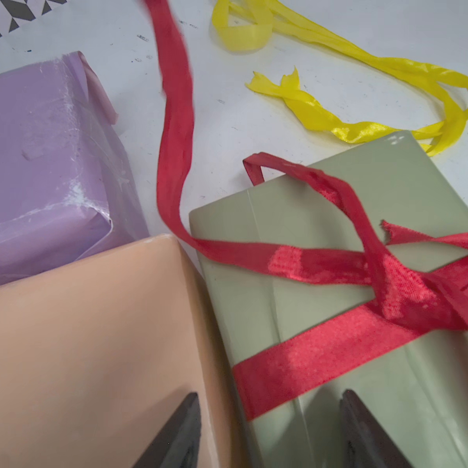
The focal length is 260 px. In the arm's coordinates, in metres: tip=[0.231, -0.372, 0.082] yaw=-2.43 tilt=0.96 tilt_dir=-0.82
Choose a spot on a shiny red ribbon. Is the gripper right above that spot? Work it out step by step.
Shiny red ribbon: at (309, 355)
Going straight down, the gripper lands at: (251, 393)
Gap right in the image ≈ 0.022 m
Gap up in the image ≈ 0.012 m
Image right, in the arm's axes = (cos(yaw), sin(yaw)) = (cos(-2.43), sin(-2.43)) = (-0.757, -0.653)
Image up, in the arm's axes = (-sin(yaw), cos(yaw)) = (0.653, -0.757)
Move = gap right × image right + gap up × image up = 0.022 × (-0.757, -0.653) + 0.012 × (0.653, -0.757) = (-0.009, -0.023) m
Target = tip + move = (0.231, -0.372) + (-0.009, -0.023) = (0.222, -0.395) m
Distance to move = √((-0.009)² + (-0.023)²) = 0.025 m
Lined up (within 0.02 m)? 0.025 ≥ 0.02, so no
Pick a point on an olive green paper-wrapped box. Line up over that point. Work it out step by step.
Olive green paper-wrapped box: at (305, 202)
Going straight down, the gripper lands at: (251, 393)
Gap right in the image ≈ 0.029 m
Gap up in the image ≈ 0.079 m
Image right, in the arm's axes = (cos(yaw), sin(yaw)) = (cos(-2.43), sin(-2.43)) = (-0.757, -0.653)
Image up, in the arm's axes = (-sin(yaw), cos(yaw)) = (0.653, -0.757)
Move = gap right × image right + gap up × image up = 0.029 × (-0.757, -0.653) + 0.079 × (0.653, -0.757) = (0.030, -0.079) m
Target = tip + move = (0.231, -0.372) + (0.030, -0.079) = (0.261, -0.451) m
Distance to move = √(0.030² + (-0.079)²) = 0.085 m
Lined up already (within 0.02 m)? 0.085 ≥ 0.02, so no
